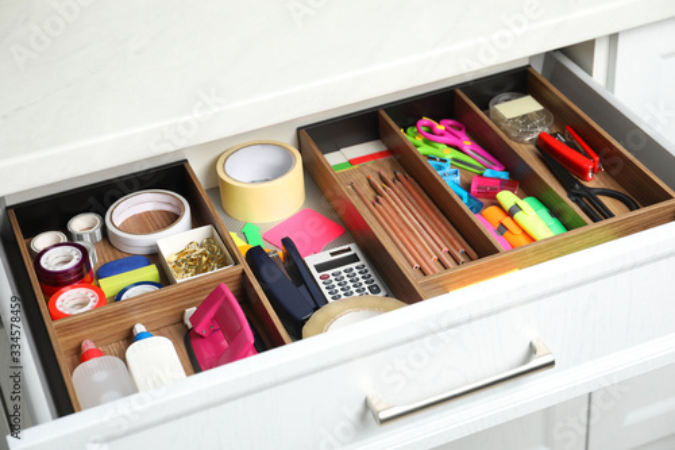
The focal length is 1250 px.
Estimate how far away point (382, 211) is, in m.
1.45
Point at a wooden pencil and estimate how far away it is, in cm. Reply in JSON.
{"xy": [421, 220], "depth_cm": 144.1}
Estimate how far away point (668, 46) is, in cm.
159.7
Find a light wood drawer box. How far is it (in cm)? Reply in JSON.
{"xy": [142, 306], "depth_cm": 133.4}
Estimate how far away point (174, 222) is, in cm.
144.7
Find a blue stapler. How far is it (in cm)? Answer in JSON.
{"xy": [286, 285], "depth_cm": 135.7}
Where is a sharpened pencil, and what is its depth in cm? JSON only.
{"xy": [436, 216], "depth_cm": 145.3}
